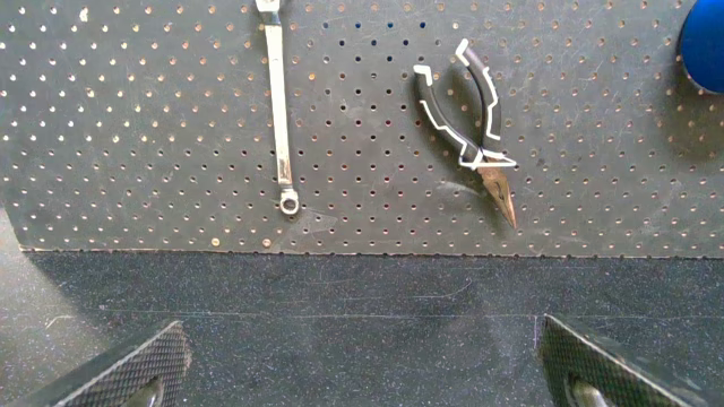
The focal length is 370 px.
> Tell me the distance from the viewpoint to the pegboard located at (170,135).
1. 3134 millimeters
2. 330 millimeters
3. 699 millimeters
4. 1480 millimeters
2. 330 millimeters
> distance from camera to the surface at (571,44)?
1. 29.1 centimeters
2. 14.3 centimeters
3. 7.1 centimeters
1. 29.1 centimeters
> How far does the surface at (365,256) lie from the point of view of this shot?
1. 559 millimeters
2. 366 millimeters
2. 366 millimeters
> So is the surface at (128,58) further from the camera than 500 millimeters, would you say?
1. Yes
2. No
2. No
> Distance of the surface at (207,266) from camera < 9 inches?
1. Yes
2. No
2. No
